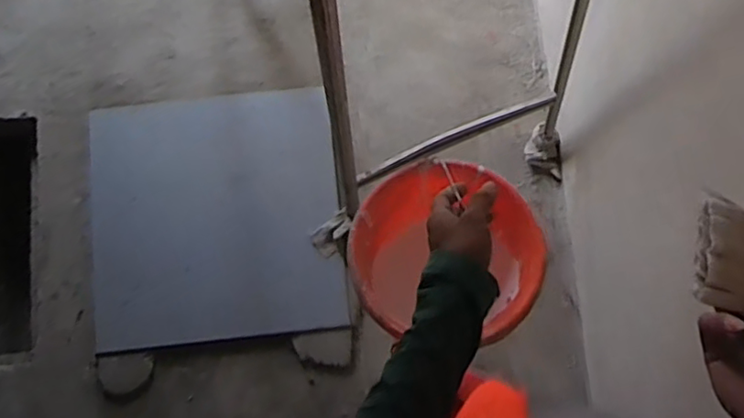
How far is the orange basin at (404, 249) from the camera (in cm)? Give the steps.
Endpoints: (346, 253), (547, 253)
Physical span ≈ 26.3 cm
Apparent span = 547 - 346 = 201 px
Focal length ≈ 640 px
Depth = focal length · physical span / apparent span = 640 · 26.3 / 201 = 83.7 cm
